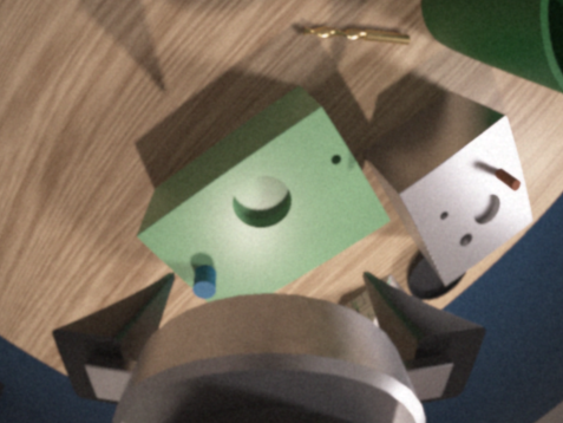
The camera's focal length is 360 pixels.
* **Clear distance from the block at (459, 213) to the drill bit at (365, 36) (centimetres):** 5.2
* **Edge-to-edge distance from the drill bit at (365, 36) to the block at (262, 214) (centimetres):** 3.5
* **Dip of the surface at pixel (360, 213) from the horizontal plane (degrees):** 0
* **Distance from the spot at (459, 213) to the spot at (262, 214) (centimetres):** 13.4
